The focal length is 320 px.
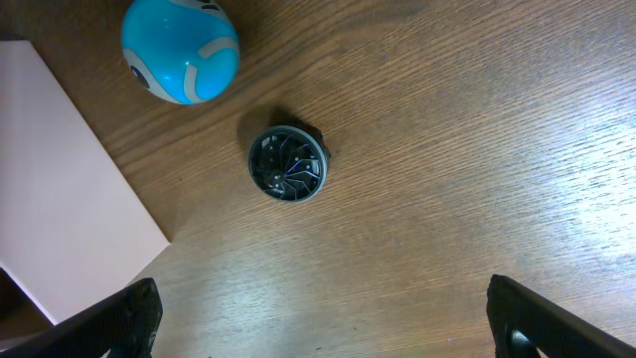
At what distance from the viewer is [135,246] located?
26.8 cm

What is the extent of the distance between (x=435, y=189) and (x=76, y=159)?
26.8 centimetres

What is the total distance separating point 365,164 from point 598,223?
0.484 ft

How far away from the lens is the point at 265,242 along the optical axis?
0.264 metres

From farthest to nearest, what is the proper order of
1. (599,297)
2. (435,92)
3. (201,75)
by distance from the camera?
1. (599,297)
2. (435,92)
3. (201,75)

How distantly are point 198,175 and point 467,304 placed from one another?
230 millimetres

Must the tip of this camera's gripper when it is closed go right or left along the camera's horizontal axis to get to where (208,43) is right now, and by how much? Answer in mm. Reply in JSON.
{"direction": "left", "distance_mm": 53}

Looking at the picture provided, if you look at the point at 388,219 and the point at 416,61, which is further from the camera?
the point at 388,219

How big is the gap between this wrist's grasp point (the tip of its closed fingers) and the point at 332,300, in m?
0.194

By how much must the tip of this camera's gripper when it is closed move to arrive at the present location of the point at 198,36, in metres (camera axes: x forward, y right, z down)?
(0.062, -0.057, -0.104)

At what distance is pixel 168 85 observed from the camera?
0.163 metres

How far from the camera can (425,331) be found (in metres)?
0.266

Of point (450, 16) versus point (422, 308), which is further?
point (422, 308)

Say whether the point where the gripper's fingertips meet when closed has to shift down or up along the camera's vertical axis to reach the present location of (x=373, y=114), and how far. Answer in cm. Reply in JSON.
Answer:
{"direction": "up", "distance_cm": 7.4}

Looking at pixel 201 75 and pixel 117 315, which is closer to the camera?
pixel 117 315

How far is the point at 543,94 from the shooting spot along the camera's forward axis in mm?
175

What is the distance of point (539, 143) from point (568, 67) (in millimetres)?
43

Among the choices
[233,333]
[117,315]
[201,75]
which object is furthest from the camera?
[233,333]

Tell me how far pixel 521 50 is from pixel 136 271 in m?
0.309

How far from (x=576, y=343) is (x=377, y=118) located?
0.516 feet

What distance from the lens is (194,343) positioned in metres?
0.349

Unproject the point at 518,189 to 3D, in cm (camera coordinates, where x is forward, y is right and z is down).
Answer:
(20.0, 12.7, 0.7)

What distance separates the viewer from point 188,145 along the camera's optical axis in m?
0.242

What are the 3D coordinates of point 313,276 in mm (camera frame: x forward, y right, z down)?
(268, -1, 82)

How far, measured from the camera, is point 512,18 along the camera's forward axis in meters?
0.164

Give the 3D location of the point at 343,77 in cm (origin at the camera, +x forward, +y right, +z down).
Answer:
(19.5, 1.7, -6.1)

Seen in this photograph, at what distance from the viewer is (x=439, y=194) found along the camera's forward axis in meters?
0.213
